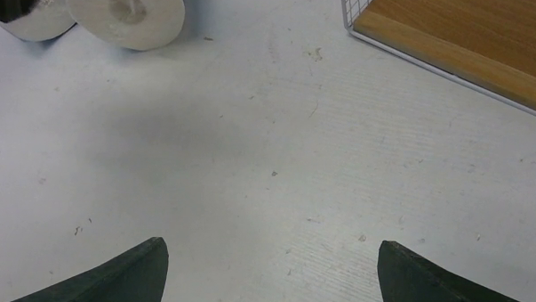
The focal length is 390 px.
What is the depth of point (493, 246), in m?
0.268
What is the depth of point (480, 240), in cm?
27.1
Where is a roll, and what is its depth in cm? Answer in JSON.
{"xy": [132, 15], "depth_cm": 38.4}
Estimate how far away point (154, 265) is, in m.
0.133
